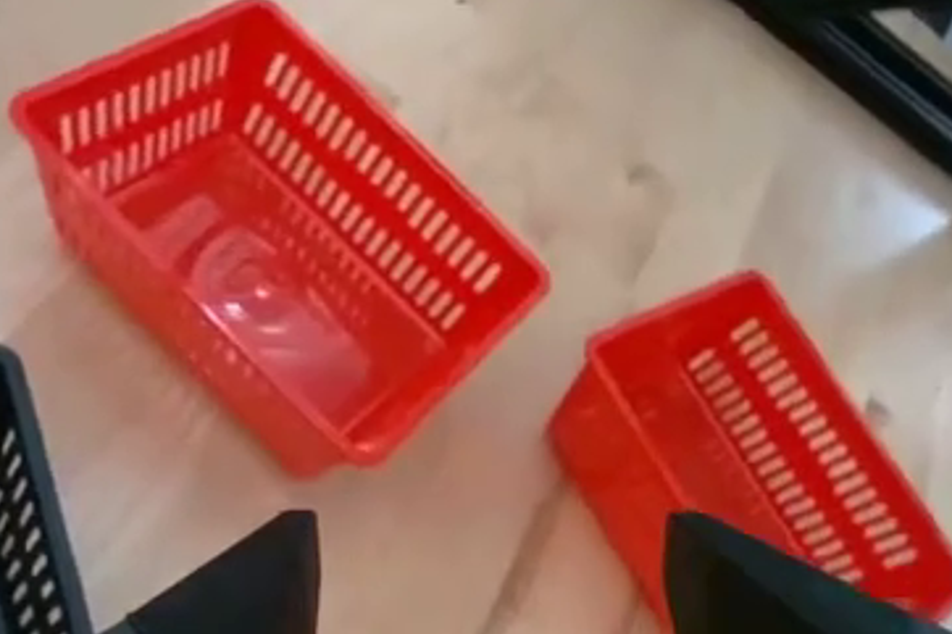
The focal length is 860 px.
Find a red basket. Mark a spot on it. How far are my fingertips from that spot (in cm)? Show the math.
Where the fingertips would meet: at (493, 555), depth ≈ 11.0 cm
Red basket: at (259, 211), depth ≈ 33.3 cm
Forward = object depth - fingertip depth = 33.3 - 11.0 = 22.3 cm
Right of the fingertips ≈ -7.1 cm
Down from the fingertips ≈ -9.5 cm
Total distance = √(forward² + right² + down²) = √(22.3² + (-7.1)² + (-9.5)²) = 25.3 cm
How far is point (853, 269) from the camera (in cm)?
48.8
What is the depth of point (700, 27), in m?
0.535
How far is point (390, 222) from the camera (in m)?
0.326
